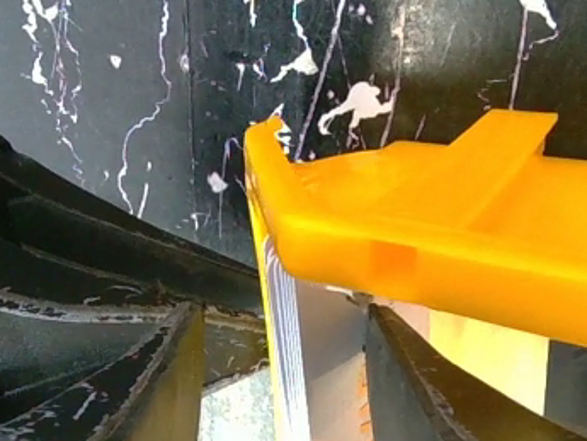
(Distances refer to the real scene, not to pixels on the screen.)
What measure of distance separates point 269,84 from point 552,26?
73 millimetres

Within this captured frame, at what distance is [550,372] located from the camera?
0.518ft

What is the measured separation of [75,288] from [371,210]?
0.07 metres

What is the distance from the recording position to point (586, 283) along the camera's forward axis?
0.260 ft

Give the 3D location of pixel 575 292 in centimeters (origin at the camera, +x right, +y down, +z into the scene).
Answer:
(3.4, 0.9, 8.0)

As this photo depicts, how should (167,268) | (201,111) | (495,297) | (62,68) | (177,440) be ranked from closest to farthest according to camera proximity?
(495,297) → (177,440) → (167,268) → (201,111) → (62,68)

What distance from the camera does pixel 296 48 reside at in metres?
0.17

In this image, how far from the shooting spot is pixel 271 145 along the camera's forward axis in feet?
0.47

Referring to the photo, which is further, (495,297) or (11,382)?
(11,382)

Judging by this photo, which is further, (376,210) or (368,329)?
(368,329)

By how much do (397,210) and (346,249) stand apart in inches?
0.46

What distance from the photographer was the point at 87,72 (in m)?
0.21

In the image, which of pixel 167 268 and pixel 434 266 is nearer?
pixel 434 266

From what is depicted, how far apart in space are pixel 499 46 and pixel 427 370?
79mm

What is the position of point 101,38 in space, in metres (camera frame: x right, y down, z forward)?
(-0.058, -0.055, 0.204)

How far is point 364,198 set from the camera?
4.45 inches

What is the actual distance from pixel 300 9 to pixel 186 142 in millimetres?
57

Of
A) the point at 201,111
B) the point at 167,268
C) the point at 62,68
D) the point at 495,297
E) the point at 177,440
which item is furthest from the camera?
the point at 62,68

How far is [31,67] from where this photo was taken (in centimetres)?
22.4

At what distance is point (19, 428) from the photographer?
0.261ft

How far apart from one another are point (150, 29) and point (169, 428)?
12.7 cm

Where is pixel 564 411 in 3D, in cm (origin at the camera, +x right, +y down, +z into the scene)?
(6.6, 4.6, 16.0)

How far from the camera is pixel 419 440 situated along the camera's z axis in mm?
87
